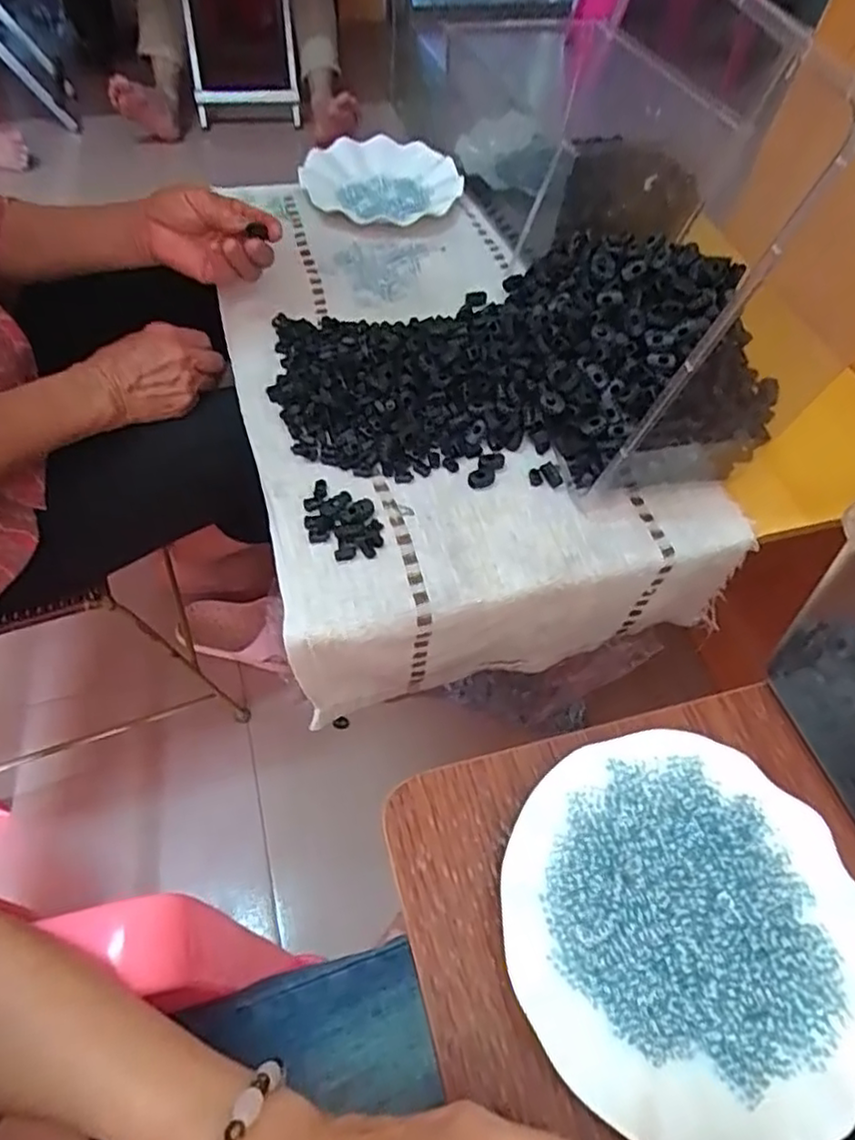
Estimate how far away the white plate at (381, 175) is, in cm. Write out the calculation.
Edges: (298, 175), (464, 184)
Real size: about 19.7 cm
Size in the image = sqrt((464 - 298)^2 + (184 - 175)^2) = 166 px
Focal length: about 660 px
Depth = focal length * real size / size in the image = 660 * 19.7 / 166 = 78.3 cm
